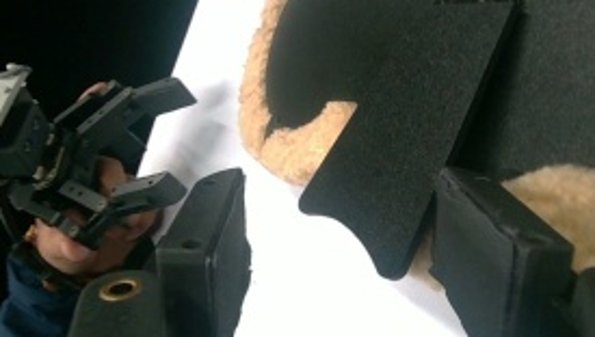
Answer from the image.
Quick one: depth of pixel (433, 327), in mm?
137 mm.
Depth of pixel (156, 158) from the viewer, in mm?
Approximately 443 mm.
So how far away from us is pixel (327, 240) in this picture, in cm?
Looks like 19.1 cm.
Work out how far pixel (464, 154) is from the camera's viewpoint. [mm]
That's 111 mm.
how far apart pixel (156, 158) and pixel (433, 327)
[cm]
Around 35.5 cm.
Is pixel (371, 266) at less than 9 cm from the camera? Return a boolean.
false
